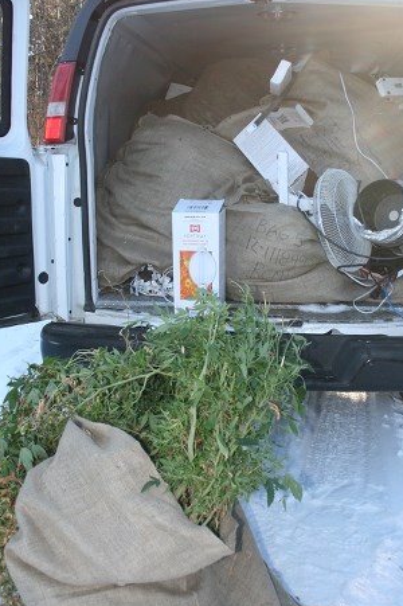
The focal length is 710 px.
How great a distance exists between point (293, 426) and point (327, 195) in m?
1.55

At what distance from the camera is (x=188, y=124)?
422cm

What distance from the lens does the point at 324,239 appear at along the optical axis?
3445 mm

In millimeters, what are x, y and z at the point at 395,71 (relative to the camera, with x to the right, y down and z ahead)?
(1280, -1523, 4744)

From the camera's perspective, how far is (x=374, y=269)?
3669 mm

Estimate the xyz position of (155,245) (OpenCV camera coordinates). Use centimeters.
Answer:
(-24, -30, 373)

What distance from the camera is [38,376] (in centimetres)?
247

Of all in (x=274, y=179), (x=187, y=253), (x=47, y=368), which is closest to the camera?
(x=47, y=368)

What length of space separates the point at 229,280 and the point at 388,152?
51.2 inches

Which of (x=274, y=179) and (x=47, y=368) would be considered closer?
(x=47, y=368)

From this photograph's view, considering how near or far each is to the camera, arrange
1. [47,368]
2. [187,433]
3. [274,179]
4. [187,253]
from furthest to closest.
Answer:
[274,179] > [187,253] > [47,368] > [187,433]

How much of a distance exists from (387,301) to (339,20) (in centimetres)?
172

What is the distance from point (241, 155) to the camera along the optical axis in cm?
425

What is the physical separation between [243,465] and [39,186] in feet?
5.91

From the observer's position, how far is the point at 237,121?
14.6 feet

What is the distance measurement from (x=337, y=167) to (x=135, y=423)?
8.20ft

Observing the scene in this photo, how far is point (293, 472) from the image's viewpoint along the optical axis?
3409mm

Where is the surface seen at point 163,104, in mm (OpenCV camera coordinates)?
(-270, -1398, 5019)

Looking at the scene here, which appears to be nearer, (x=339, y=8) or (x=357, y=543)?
(x=357, y=543)

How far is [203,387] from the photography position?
1.98 metres

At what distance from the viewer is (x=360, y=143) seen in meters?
4.11

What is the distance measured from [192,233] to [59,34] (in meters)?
11.0

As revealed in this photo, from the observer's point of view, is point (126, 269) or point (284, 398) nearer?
point (284, 398)
